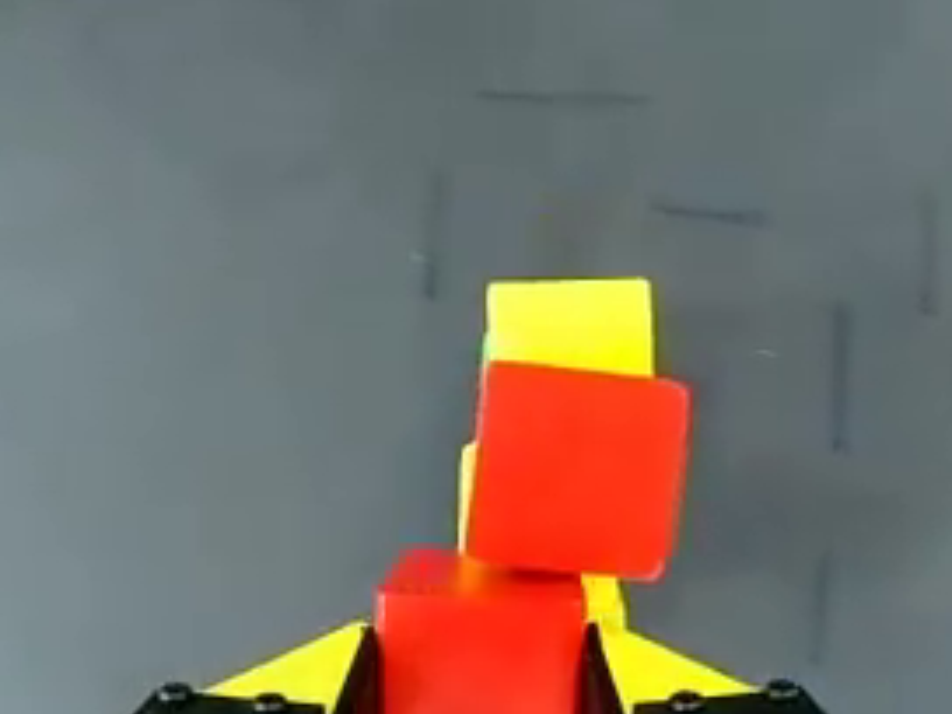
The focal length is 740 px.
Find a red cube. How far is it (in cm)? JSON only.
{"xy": [579, 449], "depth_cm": 10.3}
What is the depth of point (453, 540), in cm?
22.4
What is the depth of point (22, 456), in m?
0.24
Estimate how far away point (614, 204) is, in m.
0.22
